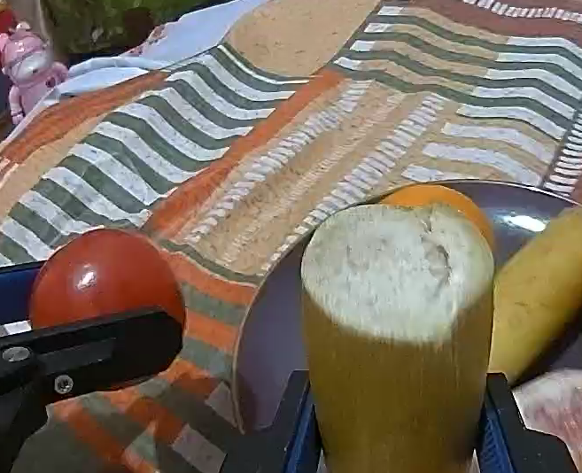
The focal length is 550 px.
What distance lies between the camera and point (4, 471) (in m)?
0.086

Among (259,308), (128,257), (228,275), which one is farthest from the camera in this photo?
(228,275)

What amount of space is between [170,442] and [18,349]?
0.120 metres

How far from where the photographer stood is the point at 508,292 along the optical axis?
189 millimetres

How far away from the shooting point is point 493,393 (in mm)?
100

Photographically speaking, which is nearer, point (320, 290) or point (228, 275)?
point (320, 290)

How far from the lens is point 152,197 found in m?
0.345

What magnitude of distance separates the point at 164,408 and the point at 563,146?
10.63 inches

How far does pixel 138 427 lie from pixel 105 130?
226 mm

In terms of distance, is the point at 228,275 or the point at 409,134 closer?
the point at 228,275

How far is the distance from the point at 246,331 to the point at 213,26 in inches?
29.09

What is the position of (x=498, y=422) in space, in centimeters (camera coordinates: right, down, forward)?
(3.7, 3.4, 9.1)

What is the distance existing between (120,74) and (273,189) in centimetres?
48.6

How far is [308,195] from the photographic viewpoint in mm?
312

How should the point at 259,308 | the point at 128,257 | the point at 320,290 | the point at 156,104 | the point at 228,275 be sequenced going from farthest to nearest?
the point at 156,104
the point at 228,275
the point at 259,308
the point at 128,257
the point at 320,290

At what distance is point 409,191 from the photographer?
205mm

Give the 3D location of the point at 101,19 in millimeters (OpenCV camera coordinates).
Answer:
(-550, -600, 1391)

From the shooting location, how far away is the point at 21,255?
33.5cm

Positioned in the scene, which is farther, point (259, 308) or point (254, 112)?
point (254, 112)

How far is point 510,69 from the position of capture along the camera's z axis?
1.184 feet

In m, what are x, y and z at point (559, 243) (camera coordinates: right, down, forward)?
(0.105, 0.002, 0.197)

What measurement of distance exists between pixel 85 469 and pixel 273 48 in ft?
1.158

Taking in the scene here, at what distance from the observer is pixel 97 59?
2.750 ft
